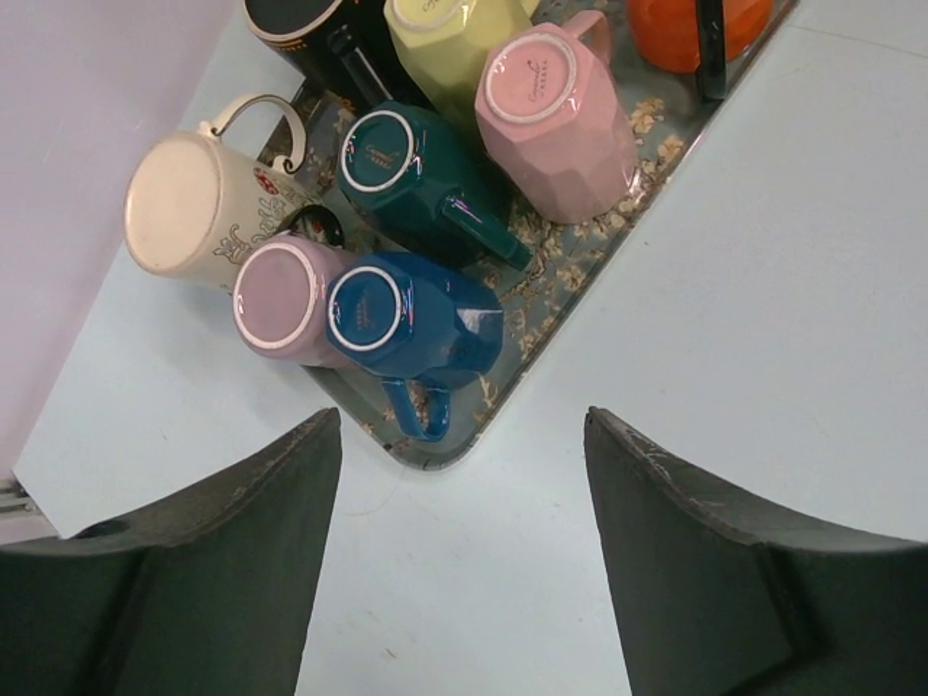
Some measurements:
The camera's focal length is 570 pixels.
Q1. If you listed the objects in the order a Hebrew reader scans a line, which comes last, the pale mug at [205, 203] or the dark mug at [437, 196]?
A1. the pale mug

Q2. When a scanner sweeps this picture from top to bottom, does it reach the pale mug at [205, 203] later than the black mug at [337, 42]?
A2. yes

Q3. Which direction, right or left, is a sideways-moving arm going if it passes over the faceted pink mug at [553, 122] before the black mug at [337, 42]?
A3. left

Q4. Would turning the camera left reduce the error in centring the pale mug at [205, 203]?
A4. yes

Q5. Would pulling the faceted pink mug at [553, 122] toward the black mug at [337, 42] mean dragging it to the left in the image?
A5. yes

